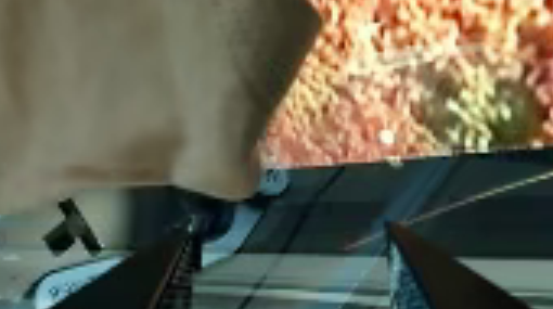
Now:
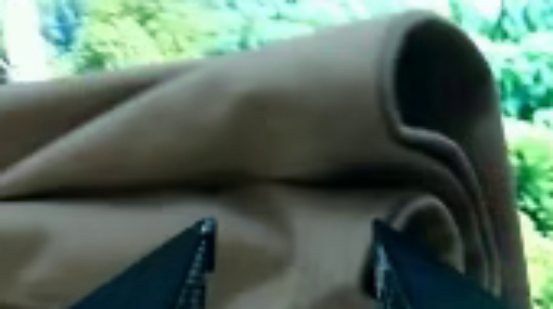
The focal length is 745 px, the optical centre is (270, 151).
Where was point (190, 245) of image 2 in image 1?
on the gripper
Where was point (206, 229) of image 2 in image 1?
on the gripper
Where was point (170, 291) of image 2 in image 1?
on the gripper
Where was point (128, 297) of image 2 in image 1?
on the gripper
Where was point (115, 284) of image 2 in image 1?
on the gripper
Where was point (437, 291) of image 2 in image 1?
on the gripper
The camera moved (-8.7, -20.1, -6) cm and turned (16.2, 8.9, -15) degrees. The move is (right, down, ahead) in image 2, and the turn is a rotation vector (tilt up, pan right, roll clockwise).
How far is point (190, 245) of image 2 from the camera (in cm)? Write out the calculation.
In image 1: it moves with the camera, so can't triangulate
Depth ≈ 14.8 cm
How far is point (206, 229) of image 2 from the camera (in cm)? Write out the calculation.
In image 1: it moves with the camera, so can't triangulate
Depth ≈ 15.8 cm
